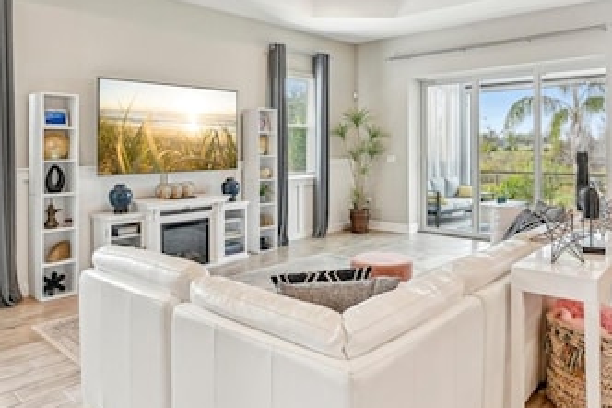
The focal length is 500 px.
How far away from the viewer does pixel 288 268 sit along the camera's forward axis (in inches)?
216

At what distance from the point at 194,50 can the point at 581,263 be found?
474 centimetres

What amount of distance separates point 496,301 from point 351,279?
644mm

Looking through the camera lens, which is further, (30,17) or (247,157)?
(247,157)

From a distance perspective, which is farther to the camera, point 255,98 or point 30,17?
point 255,98

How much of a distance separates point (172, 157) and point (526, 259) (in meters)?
4.06

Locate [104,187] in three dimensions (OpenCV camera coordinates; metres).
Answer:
(-2.03, -0.20, 5.14)

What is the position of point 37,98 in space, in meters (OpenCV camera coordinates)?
(-2.35, -0.95, 4.39)

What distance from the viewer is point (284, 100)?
645 cm

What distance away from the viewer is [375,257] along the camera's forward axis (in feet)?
13.6

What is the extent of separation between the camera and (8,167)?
433cm

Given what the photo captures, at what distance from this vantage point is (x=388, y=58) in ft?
24.3

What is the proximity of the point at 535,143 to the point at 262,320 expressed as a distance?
18.4 feet

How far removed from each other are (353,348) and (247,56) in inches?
210

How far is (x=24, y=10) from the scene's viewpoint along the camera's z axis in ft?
14.4

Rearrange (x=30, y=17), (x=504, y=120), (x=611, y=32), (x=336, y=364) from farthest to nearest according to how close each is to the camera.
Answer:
(x=504, y=120), (x=611, y=32), (x=30, y=17), (x=336, y=364)

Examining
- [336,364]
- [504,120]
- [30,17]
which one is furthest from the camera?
[504,120]

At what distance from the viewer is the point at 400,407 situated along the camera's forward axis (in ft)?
5.23

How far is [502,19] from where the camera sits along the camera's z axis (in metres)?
6.14

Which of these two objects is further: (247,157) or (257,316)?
(247,157)

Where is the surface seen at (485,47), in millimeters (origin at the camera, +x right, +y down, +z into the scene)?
(2396, -2093, 6315)

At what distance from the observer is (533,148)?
6269 mm

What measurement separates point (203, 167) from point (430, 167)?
3527 millimetres
